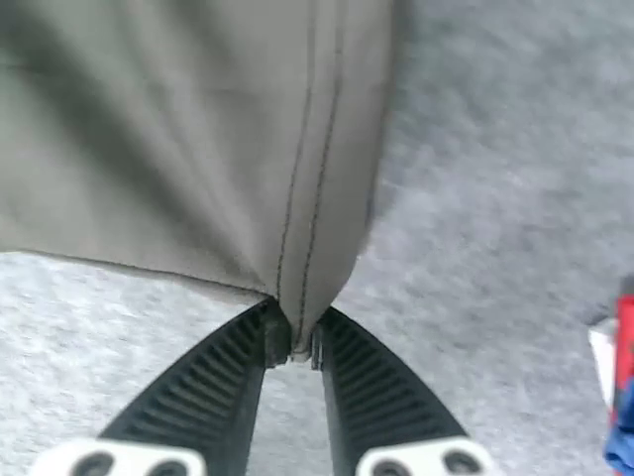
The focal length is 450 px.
Q: Point (355,451) and point (162,197): distance? (in centimetres)
A: 12.1 centimeters.
Q: What's the difference between how far point (532,390) is and how far point (162,197) is from the camera? (in centimetres)
A: 5.0 centimeters.
Q: Is it point (220,282) or point (573,82) that's closer to the camera?
A: Point (573,82).
Q: From where the camera sits, does point (301,197) lie nearer than point (355,451)?
A: No.
Q: Tell me the distance from the viewpoint to point (197,150). (in centimetres)
A: 15.6 centimeters.
